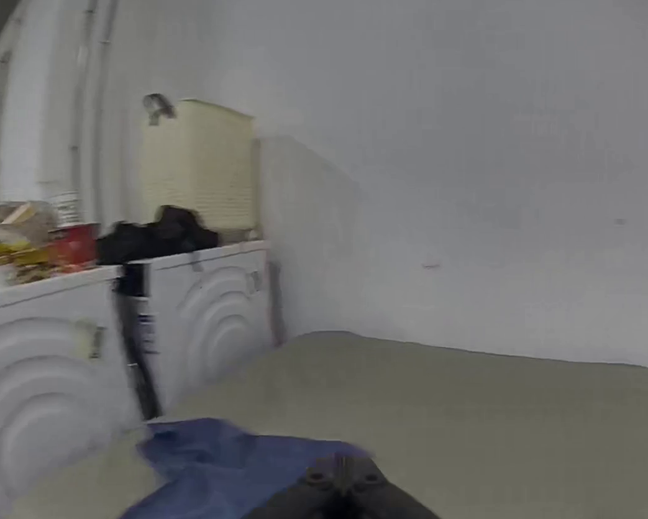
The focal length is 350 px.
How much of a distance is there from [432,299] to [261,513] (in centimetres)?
117.7

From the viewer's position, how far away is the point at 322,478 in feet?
0.280

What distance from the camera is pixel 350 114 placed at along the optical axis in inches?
49.17

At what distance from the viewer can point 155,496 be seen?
0.413 meters

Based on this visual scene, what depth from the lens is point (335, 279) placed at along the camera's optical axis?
134.2cm

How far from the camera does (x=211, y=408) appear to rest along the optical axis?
0.722 meters

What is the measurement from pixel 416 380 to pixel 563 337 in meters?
0.570

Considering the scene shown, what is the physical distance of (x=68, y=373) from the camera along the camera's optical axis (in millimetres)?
594

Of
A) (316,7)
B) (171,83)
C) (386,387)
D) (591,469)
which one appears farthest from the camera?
(171,83)

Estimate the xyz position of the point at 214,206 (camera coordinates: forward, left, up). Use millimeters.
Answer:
(1161, 370, 185)

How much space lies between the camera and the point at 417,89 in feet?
3.702

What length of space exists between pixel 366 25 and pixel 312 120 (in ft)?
1.439

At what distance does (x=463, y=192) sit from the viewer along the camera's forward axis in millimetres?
1098

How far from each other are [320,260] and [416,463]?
0.930 m

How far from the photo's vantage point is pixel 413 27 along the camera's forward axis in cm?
110.3

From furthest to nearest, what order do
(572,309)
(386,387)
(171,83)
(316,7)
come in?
(171,83) > (316,7) > (572,309) > (386,387)

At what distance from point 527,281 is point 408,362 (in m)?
0.480

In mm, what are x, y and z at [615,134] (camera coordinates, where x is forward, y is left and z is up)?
(837, -917, 445)

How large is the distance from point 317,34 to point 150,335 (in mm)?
1263

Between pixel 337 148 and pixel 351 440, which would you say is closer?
pixel 351 440

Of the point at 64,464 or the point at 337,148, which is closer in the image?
the point at 64,464

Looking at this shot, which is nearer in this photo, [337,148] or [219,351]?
[219,351]

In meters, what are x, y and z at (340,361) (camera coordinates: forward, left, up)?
(1.009, -0.048, -0.301)
